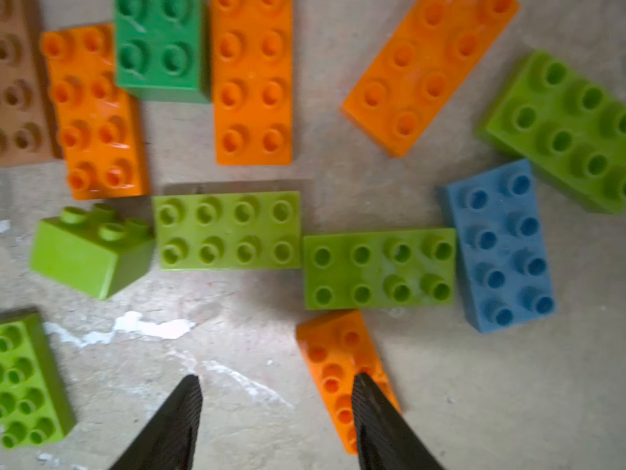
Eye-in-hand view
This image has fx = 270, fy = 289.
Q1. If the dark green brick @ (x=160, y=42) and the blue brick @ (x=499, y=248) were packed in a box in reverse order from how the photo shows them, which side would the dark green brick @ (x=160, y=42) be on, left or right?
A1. Right

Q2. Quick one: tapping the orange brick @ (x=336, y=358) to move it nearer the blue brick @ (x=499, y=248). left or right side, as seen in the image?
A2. Left

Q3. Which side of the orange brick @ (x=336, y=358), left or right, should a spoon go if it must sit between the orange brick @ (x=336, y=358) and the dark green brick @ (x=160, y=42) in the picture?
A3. Left

